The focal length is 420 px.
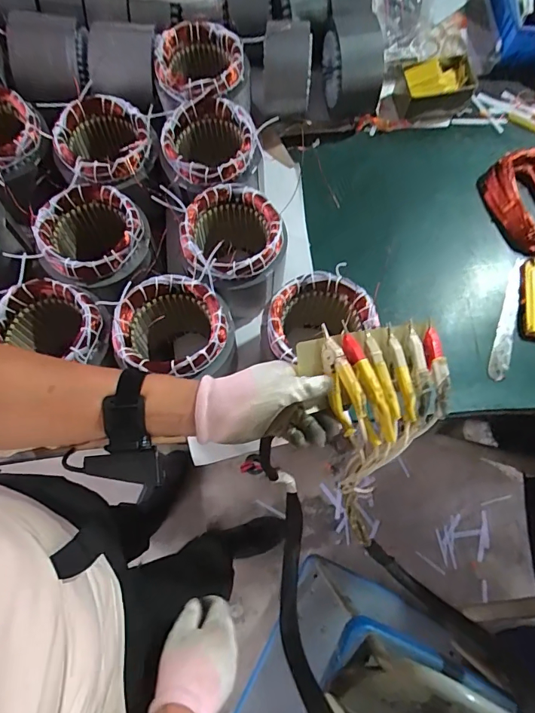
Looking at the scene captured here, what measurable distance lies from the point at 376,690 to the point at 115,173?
2.930ft

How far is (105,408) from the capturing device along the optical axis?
37.0cm

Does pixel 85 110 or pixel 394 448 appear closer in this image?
pixel 394 448

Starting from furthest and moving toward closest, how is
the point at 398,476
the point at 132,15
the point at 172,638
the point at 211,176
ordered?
the point at 398,476 > the point at 132,15 > the point at 211,176 > the point at 172,638

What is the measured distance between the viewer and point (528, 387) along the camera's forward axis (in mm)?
683

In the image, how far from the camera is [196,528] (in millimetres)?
1326

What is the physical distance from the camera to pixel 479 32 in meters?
0.887

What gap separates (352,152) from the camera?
32.12 inches

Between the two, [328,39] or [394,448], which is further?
[328,39]

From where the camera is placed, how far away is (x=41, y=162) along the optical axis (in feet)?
2.112

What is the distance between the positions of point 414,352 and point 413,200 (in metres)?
0.472

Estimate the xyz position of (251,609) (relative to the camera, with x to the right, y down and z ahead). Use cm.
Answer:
(-5.0, 77.8, 130.0)

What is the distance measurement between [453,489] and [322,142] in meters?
1.081

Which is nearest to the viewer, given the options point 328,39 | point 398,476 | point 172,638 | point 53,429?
point 53,429

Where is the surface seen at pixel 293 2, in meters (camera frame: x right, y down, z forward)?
(0.048, -0.654, 0.780)

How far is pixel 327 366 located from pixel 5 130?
0.659 m

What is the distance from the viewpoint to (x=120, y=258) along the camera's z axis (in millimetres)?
578

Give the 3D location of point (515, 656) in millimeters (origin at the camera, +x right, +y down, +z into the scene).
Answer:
(550, 663, 935)

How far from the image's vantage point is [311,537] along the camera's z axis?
132.5 centimetres

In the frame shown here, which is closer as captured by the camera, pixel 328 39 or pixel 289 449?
pixel 328 39

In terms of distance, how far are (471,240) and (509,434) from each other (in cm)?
84.0

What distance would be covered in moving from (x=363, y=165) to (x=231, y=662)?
2.690 ft

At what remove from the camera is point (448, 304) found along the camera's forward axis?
742 millimetres
